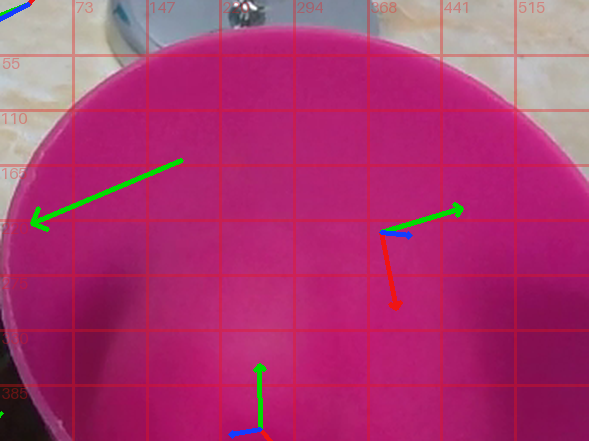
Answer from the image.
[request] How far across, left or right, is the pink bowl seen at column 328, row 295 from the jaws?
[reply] right 0.004m
